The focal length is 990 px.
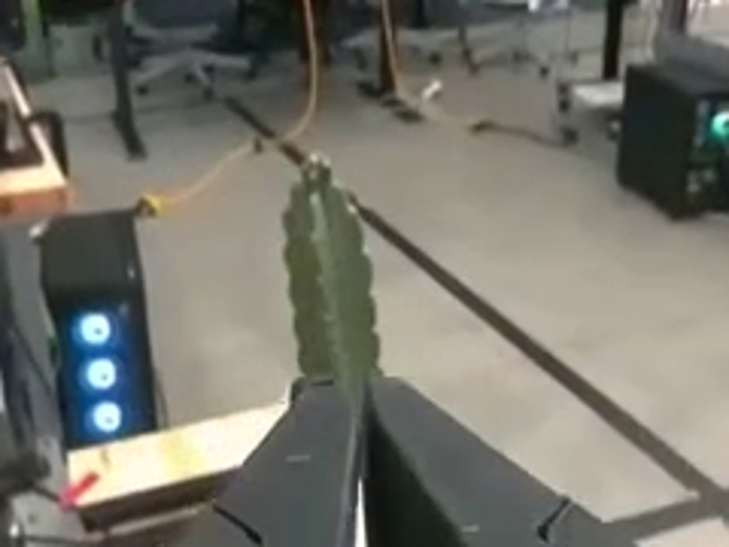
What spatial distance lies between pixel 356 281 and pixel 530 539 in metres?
0.67

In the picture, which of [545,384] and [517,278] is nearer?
[545,384]

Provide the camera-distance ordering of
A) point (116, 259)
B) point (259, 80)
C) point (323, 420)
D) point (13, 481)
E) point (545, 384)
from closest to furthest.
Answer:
point (323, 420), point (13, 481), point (116, 259), point (545, 384), point (259, 80)

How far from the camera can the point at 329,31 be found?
5262mm

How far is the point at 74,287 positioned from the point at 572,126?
2977 millimetres

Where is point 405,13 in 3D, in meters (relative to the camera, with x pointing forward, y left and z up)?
(5.465, -0.216, 1.428)

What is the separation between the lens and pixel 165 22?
5.00 metres

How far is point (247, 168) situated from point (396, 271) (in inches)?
45.53

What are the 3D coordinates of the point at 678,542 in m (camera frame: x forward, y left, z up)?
(2.154, -0.657, -0.565)

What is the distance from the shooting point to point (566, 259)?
342.5cm

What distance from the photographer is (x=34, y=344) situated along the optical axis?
2.08m

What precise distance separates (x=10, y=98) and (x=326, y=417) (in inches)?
82.54

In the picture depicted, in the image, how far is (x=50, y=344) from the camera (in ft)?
7.01

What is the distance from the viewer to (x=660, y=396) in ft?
8.78

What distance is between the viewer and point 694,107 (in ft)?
11.68

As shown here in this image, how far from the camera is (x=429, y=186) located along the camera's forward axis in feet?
13.33

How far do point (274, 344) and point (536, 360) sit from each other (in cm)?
74.1

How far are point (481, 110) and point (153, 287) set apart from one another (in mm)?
2343

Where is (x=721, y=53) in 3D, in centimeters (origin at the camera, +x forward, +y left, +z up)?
(375.1, -130.5, 81.3)

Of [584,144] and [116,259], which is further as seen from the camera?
[584,144]

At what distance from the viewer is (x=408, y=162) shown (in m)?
4.34

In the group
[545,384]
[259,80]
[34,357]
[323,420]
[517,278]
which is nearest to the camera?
[323,420]

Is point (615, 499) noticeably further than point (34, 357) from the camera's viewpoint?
Yes
